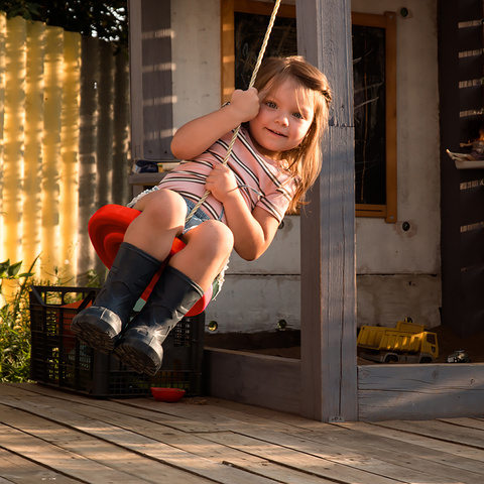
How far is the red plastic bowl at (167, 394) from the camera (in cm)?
430.9
